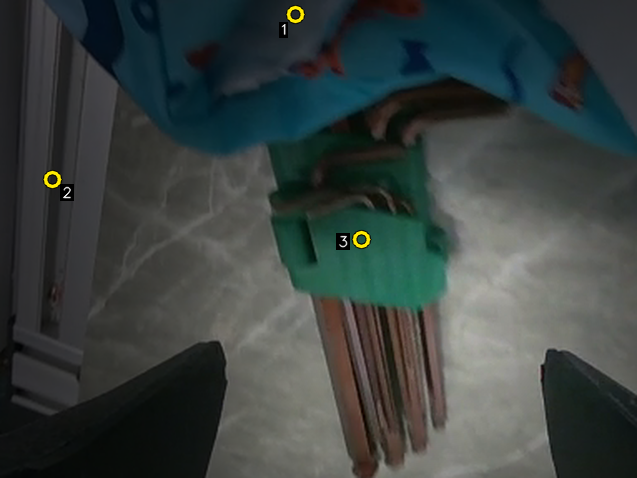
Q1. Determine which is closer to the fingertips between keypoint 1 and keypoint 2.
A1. Go with keypoint 1.

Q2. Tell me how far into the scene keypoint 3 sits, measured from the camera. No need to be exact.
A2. 0.19m from the camera.

